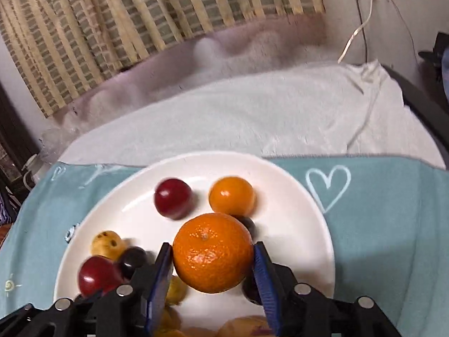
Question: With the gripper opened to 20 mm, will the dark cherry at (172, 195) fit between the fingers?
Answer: No

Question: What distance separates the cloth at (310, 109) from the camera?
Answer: 273 mm

